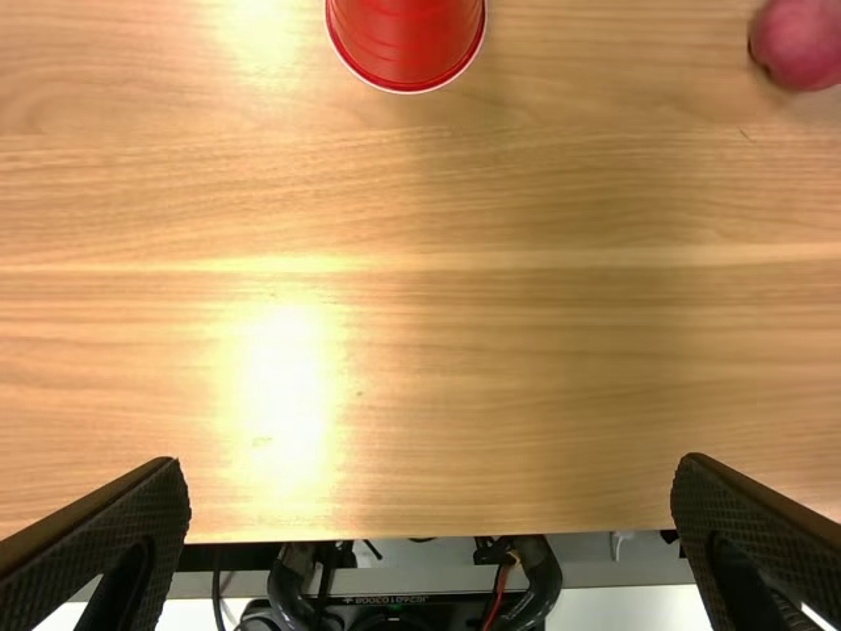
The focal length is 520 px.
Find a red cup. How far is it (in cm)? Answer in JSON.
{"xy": [401, 45], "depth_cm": 26.5}
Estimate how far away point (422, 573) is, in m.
0.356
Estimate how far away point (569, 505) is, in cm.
33.6
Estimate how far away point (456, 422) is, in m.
0.328
